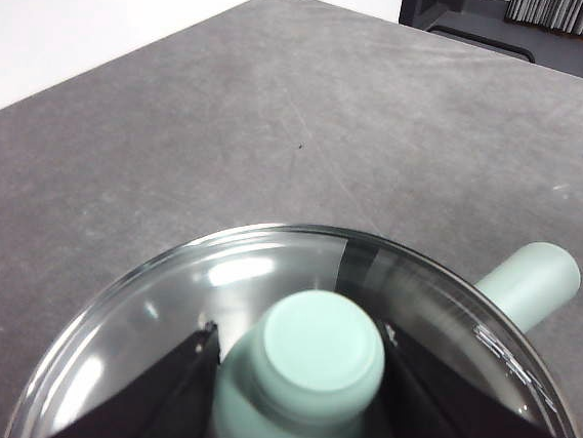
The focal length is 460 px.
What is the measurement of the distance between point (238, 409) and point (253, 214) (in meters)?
0.302

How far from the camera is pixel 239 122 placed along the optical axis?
509mm

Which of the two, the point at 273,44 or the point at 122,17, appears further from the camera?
the point at 273,44

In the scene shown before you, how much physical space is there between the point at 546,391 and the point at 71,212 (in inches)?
14.49

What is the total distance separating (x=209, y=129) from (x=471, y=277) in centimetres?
29.9

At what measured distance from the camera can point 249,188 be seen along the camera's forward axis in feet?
1.415

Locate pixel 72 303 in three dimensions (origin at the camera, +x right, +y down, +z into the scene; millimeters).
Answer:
(-153, 59, 329)

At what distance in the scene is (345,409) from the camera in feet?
0.321

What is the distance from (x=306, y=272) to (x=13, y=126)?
0.425m

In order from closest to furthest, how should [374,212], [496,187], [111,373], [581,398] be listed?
[111,373]
[581,398]
[374,212]
[496,187]

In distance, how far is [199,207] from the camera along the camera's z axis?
0.407 metres

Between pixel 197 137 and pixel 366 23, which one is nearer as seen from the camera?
pixel 197 137

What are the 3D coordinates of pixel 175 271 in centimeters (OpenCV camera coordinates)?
(-4.3, 2.0, 17.4)

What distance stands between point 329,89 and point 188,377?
0.509 metres

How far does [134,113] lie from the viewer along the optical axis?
0.508 meters

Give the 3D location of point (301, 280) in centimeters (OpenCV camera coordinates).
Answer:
(0.4, 2.5, 18.5)

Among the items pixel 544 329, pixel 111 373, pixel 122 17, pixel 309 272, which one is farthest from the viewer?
pixel 122 17

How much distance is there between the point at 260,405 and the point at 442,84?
1.879 feet

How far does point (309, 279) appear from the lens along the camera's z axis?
18.5 centimetres

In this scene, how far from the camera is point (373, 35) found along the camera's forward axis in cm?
69.5

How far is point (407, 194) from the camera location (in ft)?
1.429

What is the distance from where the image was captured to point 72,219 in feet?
1.275
